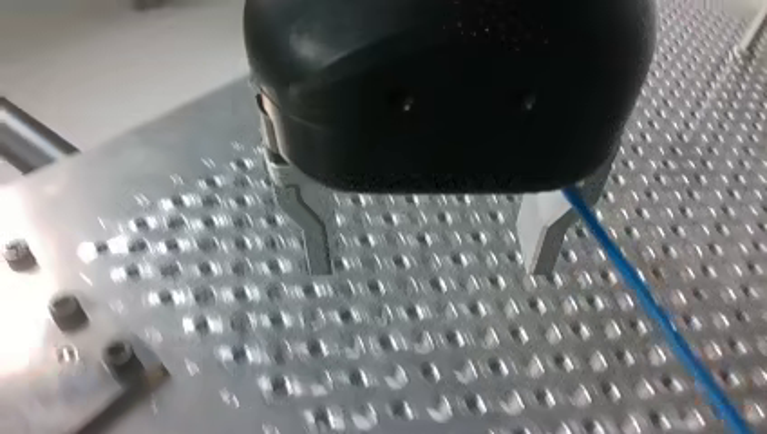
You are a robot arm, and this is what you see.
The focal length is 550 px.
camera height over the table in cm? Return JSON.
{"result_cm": 18.4}
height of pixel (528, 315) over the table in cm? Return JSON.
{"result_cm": 0.0}
